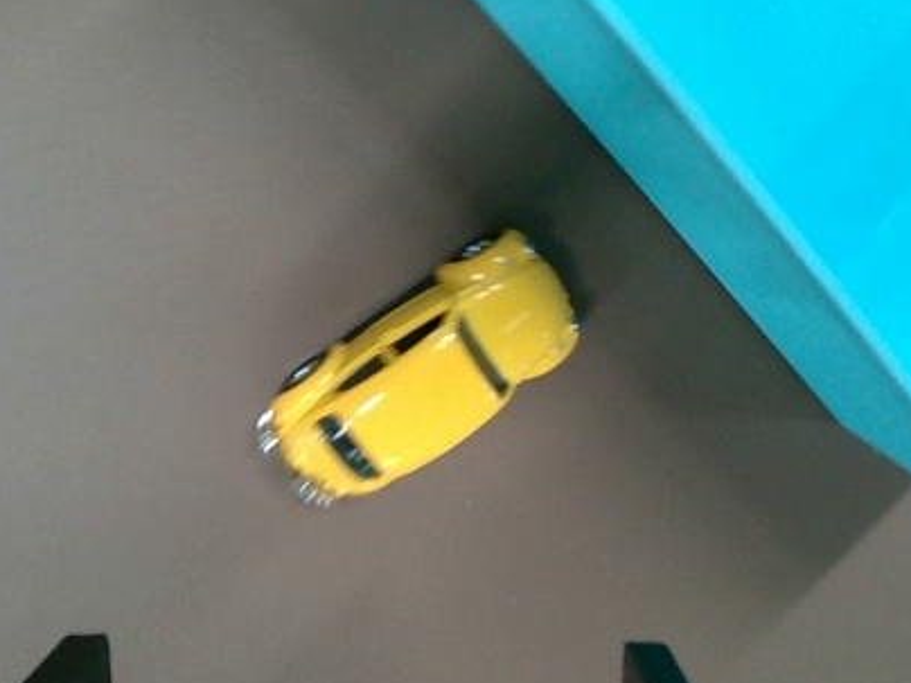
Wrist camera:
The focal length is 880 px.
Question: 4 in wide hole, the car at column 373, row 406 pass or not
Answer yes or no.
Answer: yes

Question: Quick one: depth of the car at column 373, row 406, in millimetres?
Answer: roughly 271 mm

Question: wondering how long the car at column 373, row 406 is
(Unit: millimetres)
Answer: roughly 107 mm

